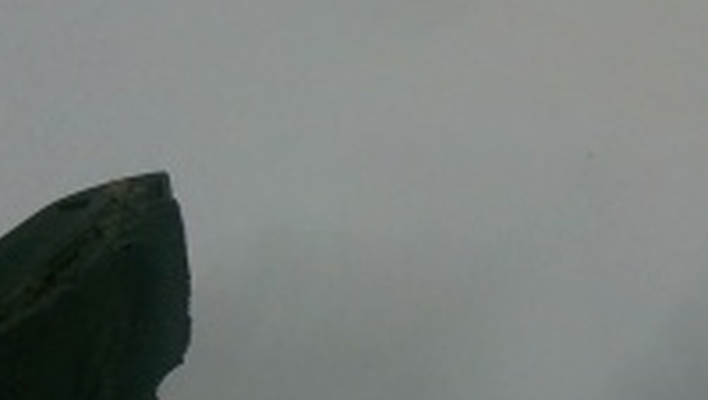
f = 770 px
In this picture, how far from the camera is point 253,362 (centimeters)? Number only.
15.1
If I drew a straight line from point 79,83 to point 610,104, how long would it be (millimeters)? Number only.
131
